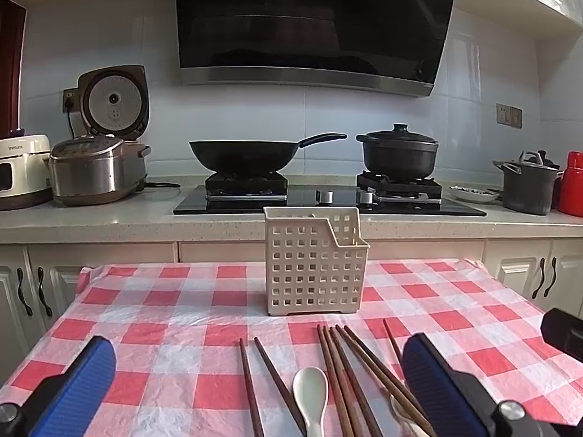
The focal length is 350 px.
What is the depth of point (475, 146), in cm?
126.6
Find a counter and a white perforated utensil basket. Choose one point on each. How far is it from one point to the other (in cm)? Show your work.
Counter: pixel (125, 223), depth ≈ 67.6 cm
White perforated utensil basket: pixel (314, 259), depth ≈ 48.2 cm
Difference in the image plane ≈ 35.5 cm
Depth difference = 67.6 - 48.2 = 19.4 cm
Straight-line distance = √(difference in the image plane² + depth difference²) = √(35.5² + 19.4²) = 40.5 cm
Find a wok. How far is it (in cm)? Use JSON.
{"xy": [243, 153], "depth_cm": 85.0}
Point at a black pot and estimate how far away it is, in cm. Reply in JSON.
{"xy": [399, 150], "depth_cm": 88.1}
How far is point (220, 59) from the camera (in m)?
1.02
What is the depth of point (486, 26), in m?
1.11
